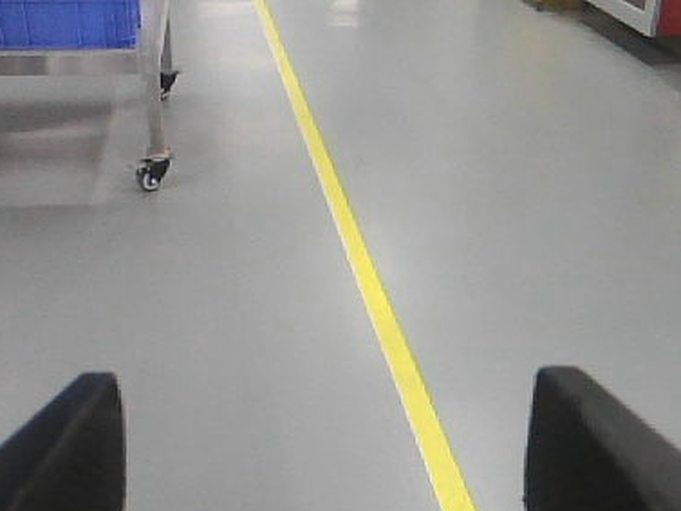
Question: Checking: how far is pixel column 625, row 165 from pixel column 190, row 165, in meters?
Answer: 1.295 meters

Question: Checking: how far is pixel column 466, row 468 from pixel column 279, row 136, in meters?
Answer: 1.484 meters

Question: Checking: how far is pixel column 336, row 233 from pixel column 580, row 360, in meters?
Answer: 0.712 meters

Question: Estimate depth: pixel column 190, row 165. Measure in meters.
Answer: 2.560 meters

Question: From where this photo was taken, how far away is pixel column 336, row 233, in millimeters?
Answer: 2245 millimeters

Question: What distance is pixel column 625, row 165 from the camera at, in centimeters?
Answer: 268.0 centimeters

